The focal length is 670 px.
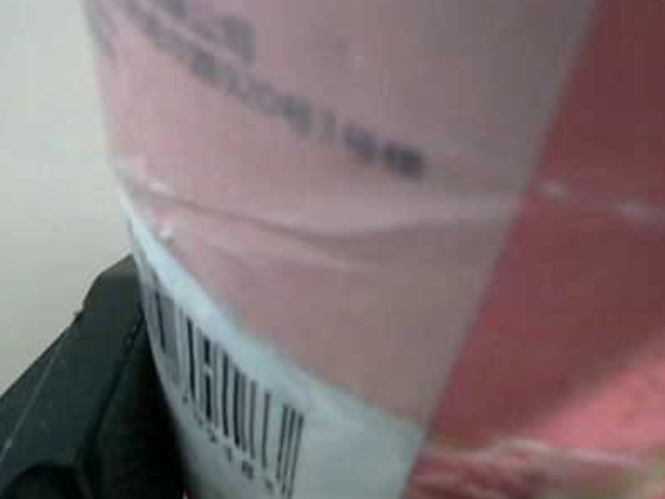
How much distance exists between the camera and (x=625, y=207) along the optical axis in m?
0.05

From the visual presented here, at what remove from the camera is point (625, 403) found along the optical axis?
55mm

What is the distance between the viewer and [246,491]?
0.07 m

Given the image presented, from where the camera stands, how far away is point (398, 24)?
4.4cm

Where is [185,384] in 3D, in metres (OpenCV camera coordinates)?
(-0.014, 0.012, 0.064)

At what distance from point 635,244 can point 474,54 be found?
0.02 meters

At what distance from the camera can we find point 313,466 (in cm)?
5.7

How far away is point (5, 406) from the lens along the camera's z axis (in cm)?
6.4

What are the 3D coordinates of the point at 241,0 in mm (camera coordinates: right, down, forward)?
(-7, -18, 47)

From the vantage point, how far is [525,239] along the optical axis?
49 mm

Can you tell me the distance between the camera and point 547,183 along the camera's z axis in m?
0.05

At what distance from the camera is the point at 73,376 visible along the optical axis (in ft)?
0.21

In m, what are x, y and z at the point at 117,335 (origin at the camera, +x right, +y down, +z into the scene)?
(-0.021, 0.008, 0.068)

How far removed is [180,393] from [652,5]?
0.05 meters

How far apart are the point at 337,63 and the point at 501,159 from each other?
13 millimetres

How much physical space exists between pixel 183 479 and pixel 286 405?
0.093ft
